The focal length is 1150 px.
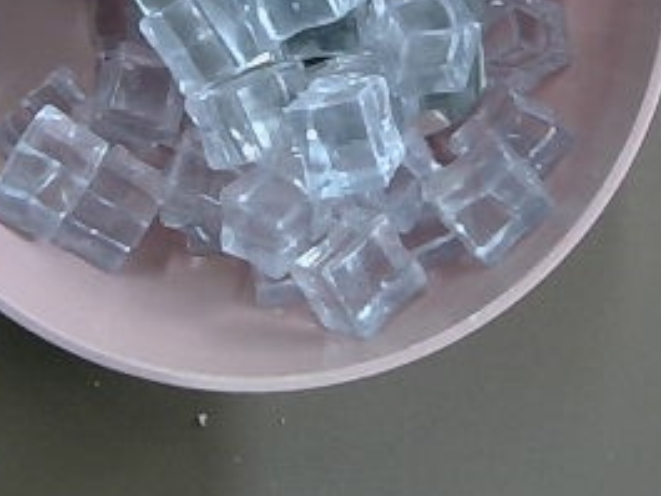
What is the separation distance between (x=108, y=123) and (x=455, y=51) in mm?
99

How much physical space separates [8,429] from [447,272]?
0.542ft

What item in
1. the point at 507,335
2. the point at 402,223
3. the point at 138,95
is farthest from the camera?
the point at 507,335

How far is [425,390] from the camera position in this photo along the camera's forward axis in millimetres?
373

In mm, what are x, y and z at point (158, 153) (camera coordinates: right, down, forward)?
(-47, -26, 315)

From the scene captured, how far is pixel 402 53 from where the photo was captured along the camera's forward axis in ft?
0.904

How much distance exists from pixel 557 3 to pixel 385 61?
7.0cm

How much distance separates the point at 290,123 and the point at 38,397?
152mm

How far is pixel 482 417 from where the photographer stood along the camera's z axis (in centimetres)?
37.3

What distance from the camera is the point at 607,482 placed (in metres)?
0.373

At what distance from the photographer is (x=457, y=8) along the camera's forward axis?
0.272 meters

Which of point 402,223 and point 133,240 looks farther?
point 133,240

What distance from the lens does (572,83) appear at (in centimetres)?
31.1

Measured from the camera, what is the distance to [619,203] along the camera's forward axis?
1.191 feet

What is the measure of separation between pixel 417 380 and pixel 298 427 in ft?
0.134

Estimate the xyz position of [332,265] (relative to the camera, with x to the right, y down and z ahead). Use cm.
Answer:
(0.1, 0.4, 28.8)

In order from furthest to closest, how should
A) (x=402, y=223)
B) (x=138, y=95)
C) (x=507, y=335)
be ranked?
(x=507, y=335), (x=138, y=95), (x=402, y=223)

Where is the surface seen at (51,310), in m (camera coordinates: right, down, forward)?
(-0.067, 0.014, 0.285)

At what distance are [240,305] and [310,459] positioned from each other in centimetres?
8.0

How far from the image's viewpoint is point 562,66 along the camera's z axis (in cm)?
31.6

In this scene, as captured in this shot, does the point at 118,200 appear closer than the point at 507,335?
Yes

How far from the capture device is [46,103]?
307 mm
